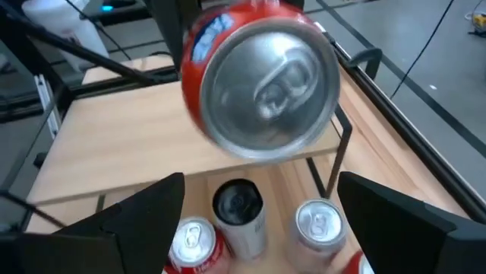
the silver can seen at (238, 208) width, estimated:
5.2 cm.
